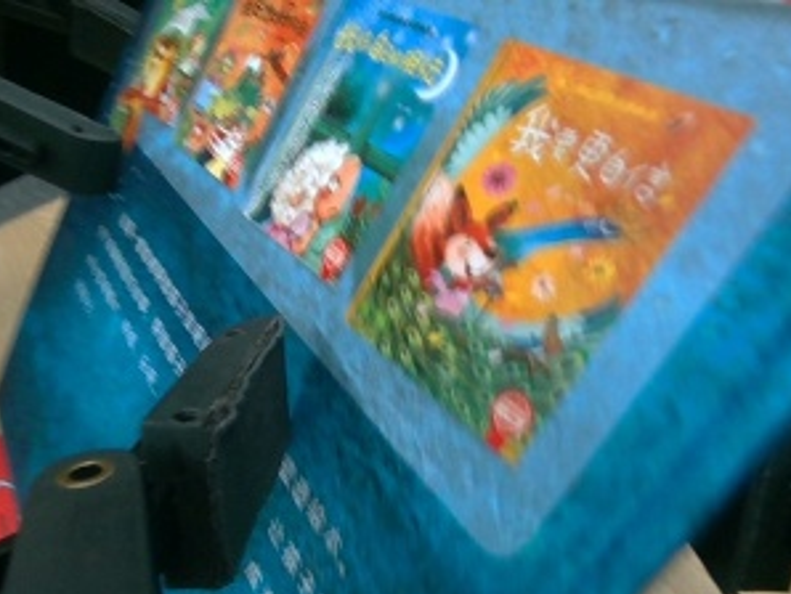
The real width of the printed cover located at (579,165) is roughly 5.9 cm.
The printed cover located at (579,165) sits 9.3 cm from the camera.
